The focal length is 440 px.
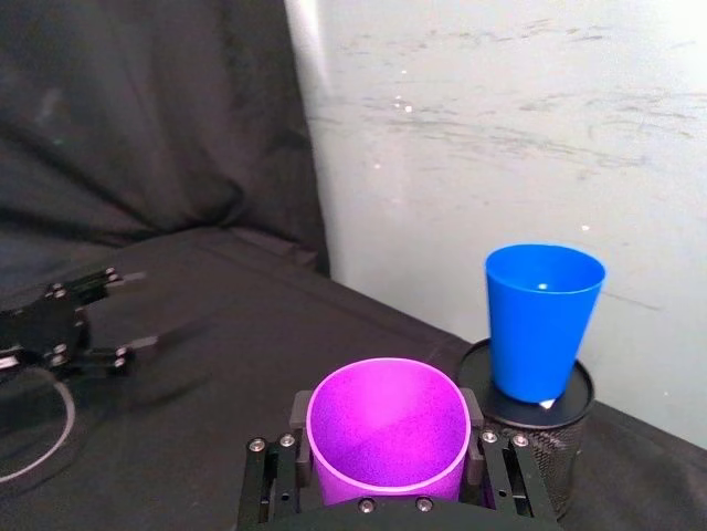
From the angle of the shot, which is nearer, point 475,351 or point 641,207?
point 475,351

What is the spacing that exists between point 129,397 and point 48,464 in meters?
0.083

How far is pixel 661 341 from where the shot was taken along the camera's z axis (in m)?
0.576

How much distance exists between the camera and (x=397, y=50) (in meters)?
0.720

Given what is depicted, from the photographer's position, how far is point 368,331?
500mm

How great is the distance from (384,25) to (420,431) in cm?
72.1

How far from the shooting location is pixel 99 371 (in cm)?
33.6

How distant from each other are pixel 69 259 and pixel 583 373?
2.511 ft

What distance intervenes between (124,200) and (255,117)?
267 millimetres

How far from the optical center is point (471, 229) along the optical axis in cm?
74.4

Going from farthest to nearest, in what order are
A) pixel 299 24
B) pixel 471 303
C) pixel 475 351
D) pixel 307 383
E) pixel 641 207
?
pixel 299 24, pixel 471 303, pixel 641 207, pixel 307 383, pixel 475 351

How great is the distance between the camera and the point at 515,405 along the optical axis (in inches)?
10.24

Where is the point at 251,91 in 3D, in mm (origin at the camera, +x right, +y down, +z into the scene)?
(-172, -296, 734)

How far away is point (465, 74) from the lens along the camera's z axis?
643 mm

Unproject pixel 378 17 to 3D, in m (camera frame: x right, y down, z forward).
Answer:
(0.043, -0.416, 0.722)

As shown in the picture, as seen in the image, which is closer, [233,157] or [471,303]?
[233,157]

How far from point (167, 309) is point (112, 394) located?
0.516 feet

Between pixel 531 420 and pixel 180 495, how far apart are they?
0.263 meters

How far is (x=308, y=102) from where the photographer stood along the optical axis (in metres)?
0.942

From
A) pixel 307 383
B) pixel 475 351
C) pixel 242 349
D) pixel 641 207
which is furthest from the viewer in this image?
pixel 641 207

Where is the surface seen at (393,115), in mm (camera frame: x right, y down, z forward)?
(73, -269, 777)

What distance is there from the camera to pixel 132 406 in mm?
420
